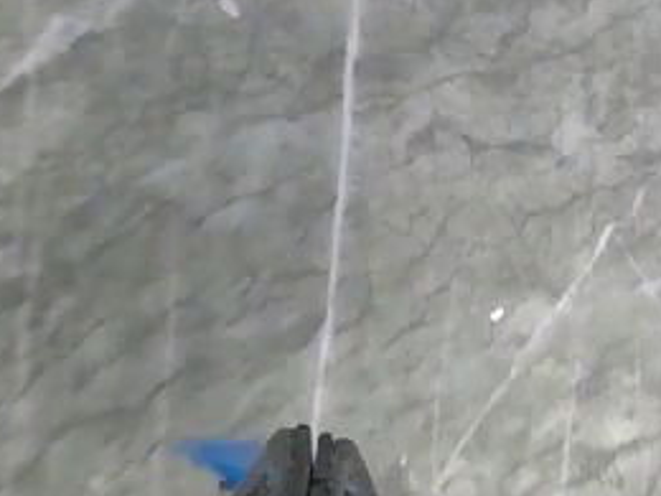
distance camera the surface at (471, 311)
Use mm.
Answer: roughly 299 mm
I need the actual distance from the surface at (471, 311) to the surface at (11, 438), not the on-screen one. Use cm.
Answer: roughly 12.4 cm
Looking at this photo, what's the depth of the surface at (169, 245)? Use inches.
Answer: roughly 10.7 in
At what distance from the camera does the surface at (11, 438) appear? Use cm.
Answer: roughly 25.5 cm
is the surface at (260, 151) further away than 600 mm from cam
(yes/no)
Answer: no
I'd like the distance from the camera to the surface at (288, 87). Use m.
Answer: roughly 0.289 m
